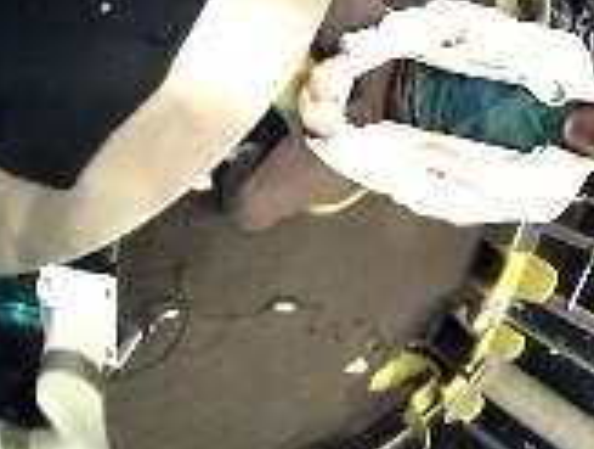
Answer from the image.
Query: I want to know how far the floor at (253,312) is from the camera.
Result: 143 cm
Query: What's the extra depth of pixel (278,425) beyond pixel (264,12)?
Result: 162 cm
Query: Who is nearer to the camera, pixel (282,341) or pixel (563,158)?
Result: pixel (563,158)
